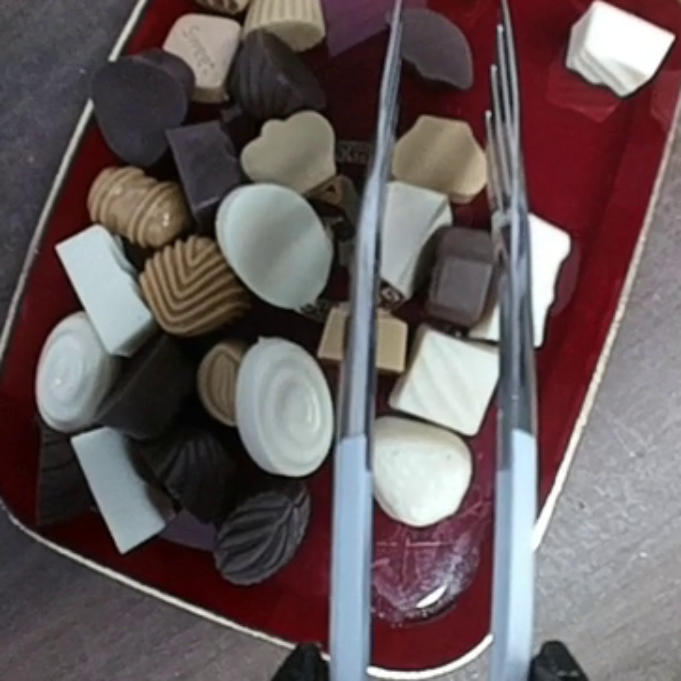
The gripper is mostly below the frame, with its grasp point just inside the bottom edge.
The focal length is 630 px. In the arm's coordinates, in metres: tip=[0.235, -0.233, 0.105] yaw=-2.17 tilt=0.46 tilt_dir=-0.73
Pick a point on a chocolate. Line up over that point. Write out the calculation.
Chocolate: pixel (261, 533)
Where the gripper would land: (407, 529)
Error right in the image ≈ -0.042 m
Error up in the image ≈ 0.003 m
Image right, in the arm's axes = (cos(yaw), sin(yaw)) = (cos(-2.17), sin(-2.17)) = (-0.564, -0.826)
Image up, in the arm's axes = (-sin(yaw), cos(yaw)) = (0.826, -0.564)
Move = error right × image right + error up × image up = -0.042 × (-0.564, -0.826) + 0.003 × (0.826, -0.564) = (0.026, 0.033) m
Target = tip + move = (0.235, -0.233) + (0.026, 0.033) = (0.261, -0.200) m
Distance to move = √(0.026² + 0.033²) = 0.042 m
Lined up before the move (within 0.02 m)? 0.042 ≥ 0.02, so no
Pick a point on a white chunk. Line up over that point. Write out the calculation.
White chunk: pixel (620, 49)
Where the gripper would land: (407, 529)
Error right in the image ≈ 0.061 m
Error up in the image ≈ 0.143 m
Image right, in the arm's axes = (cos(yaw), sin(yaw)) = (cos(-2.17), sin(-2.17)) = (-0.564, -0.826)
Image up, in the arm's axes = (-sin(yaw), cos(yaw)) = (0.826, -0.564)
Move = error right × image right + error up × image up = 0.061 × (-0.564, -0.826) + 0.143 × (0.826, -0.564) = (0.084, -0.131) m
Target = tip + move = (0.235, -0.233) + (0.084, -0.131) = (0.319, -0.364) m
Distance to move = √(0.084² + (-0.131)²) = 0.156 m
Lined up before the move (within 0.02 m)? 0.156 ≥ 0.02, so no
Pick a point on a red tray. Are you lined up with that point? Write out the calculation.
Red tray: pixel (595, 147)
Where the gripper would land: (407, 529)
Error right in the image ≈ 0.059 m
Error up in the image ≈ 0.120 m
Image right, in the arm's axes = (cos(yaw), sin(yaw)) = (cos(-2.17), sin(-2.17)) = (-0.564, -0.826)
Image up, in the arm's axes = (-sin(yaw), cos(yaw)) = (0.826, -0.564)
Move = error right × image right + error up × image up = 0.059 × (-0.564, -0.826) + 0.120 × (0.826, -0.564) = (0.066, -0.116) m
Target = tip + move = (0.235, -0.233) + (0.066, -0.116) = (0.301, -0.349) m
Distance to move = √(0.066² + (-0.116)²) = 0.133 m
Lined up (within 0.02 m)? 0.133 ≥ 0.02, so no
